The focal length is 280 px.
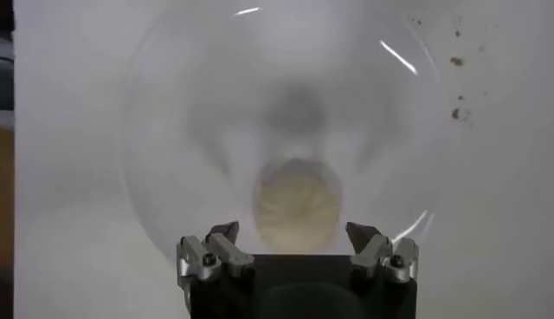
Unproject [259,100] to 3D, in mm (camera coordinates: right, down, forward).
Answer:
(-20, -59, 277)

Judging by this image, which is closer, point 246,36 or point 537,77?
point 246,36

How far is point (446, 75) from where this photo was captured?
0.29m

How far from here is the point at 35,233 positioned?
26.8 centimetres

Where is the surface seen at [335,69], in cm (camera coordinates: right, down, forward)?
(5.5, -9.0, 28.0)

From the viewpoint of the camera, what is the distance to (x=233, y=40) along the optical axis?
0.27 meters

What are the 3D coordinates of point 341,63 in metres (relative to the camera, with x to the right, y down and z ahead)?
(0.060, -0.095, 0.279)

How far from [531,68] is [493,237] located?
18.5cm

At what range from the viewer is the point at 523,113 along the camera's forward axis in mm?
301

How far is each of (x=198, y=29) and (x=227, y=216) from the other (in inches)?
6.92

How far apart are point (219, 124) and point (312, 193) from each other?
0.373 feet

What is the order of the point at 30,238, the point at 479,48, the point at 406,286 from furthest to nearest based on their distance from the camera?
the point at 479,48
the point at 30,238
the point at 406,286

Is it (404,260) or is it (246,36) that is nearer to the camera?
(404,260)

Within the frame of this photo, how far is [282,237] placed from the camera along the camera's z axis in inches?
11.40

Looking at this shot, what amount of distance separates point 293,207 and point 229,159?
8.0 cm

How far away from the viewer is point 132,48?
271 millimetres

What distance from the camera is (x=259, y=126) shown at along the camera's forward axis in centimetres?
27.8

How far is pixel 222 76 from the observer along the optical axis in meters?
0.27

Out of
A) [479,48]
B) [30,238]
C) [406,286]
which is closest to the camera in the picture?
[406,286]

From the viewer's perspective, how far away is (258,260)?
161mm

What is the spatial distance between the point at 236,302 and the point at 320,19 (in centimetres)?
25.0

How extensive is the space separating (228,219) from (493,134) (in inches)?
11.48

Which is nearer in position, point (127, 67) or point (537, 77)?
point (127, 67)
